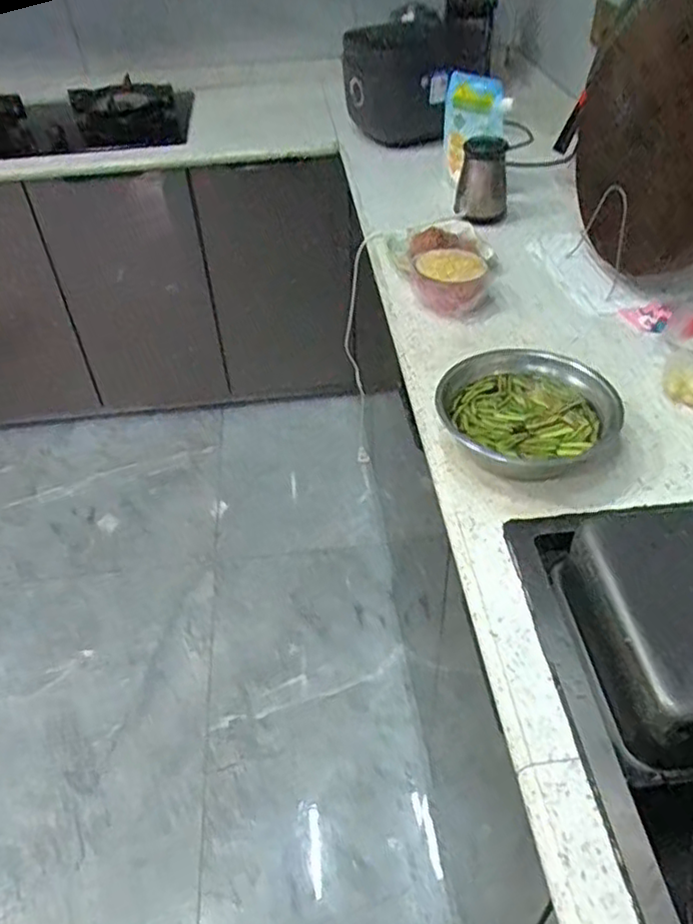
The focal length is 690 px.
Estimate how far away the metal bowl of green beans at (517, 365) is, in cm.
86.5
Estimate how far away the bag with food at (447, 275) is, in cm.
120.7
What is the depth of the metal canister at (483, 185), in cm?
136.3
